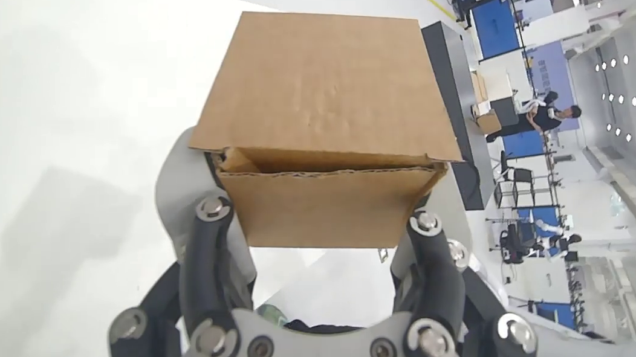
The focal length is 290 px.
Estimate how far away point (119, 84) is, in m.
0.410
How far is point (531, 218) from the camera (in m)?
5.474
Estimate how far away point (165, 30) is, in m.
0.478
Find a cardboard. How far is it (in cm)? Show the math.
Position in the image: (324, 122)
Edges: (195, 127), (454, 135)
Size in pixels = √((454 - 195)² + (135 - 127)²) = 259 px
Physical size ≈ 8.3 cm
Depth = focal length · physical size / size in pixels = 290 · 8.3 / 259 = 9.3 cm
